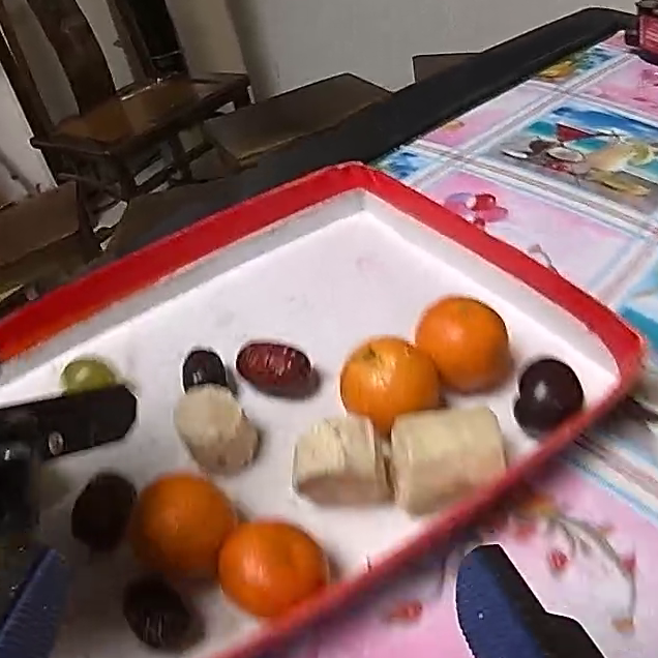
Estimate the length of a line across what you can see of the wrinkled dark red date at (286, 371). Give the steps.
Actual span ≈ 3.4 cm
Opposite edges: (236, 360), (317, 378)
Span in the image = √((317 - 236)² + (378 - 360)²) = 83 px
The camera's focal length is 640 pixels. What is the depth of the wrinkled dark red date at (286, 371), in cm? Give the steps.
Distance = focal length · actual span / span in the image = 640 · 3.4 / 83 = 26.2 cm
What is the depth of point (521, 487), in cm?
21.4
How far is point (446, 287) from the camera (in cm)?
29.1
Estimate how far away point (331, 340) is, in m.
0.282
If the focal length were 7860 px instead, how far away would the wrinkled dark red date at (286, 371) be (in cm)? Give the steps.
Distance = focal length · actual span / span in the image = 7860 · 3.4 / 83 = 322.0 cm
